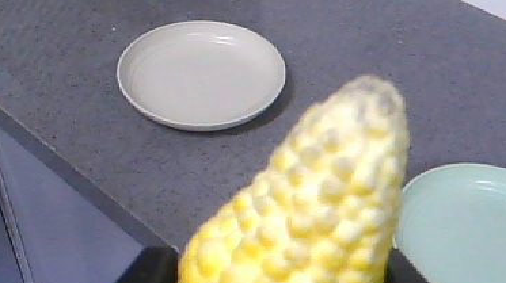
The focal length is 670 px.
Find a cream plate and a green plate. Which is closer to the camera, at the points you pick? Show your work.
Cream plate: at (197, 76), depth ≈ 82.3 cm
Green plate: at (501, 245), depth ≈ 66.2 cm
Comparison: 66.2 < 82.3
Closer: green plate
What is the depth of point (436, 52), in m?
0.90
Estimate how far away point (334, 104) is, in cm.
10.5
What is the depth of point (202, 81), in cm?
81.6
